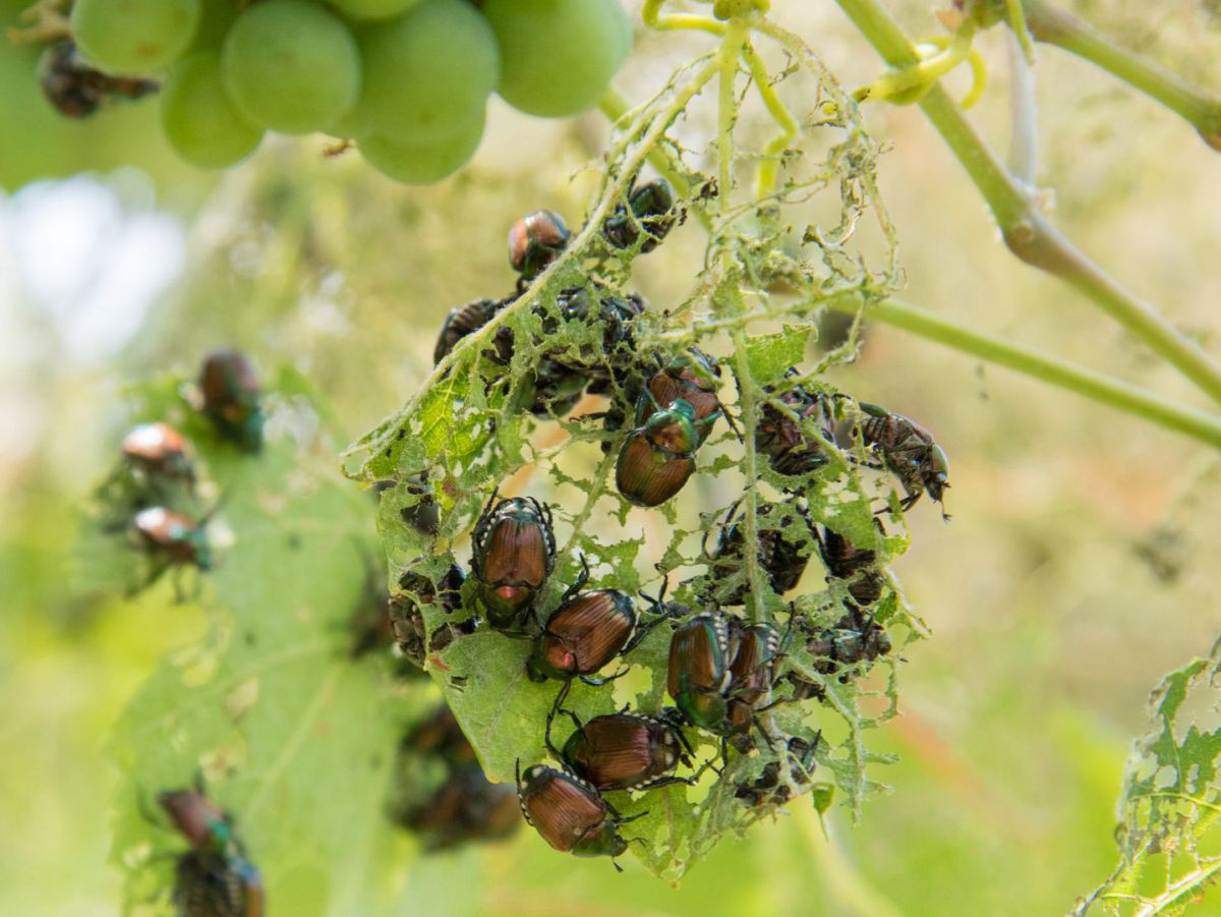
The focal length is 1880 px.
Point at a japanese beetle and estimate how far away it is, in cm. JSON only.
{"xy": [586, 634], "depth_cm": 16.5}
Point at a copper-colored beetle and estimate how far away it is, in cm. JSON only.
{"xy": [512, 558], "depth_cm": 16.8}
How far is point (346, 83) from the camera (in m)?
0.174
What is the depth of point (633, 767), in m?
0.170
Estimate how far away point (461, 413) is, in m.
0.172
